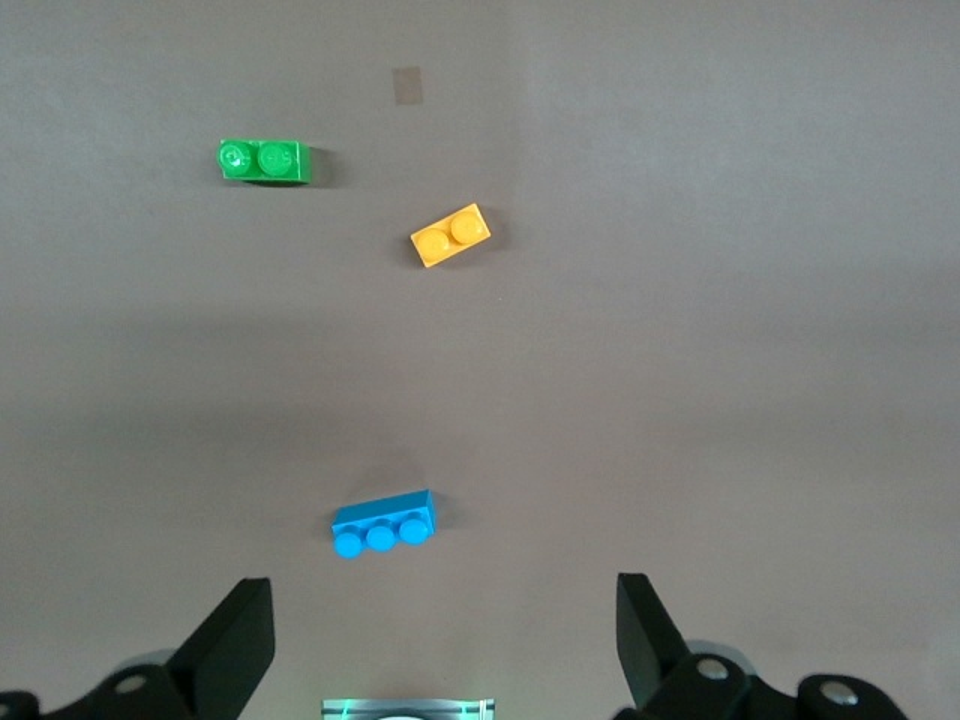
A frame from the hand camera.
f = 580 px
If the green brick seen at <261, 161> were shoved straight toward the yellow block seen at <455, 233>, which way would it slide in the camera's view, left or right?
right
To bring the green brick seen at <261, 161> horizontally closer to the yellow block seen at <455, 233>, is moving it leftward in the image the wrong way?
yes
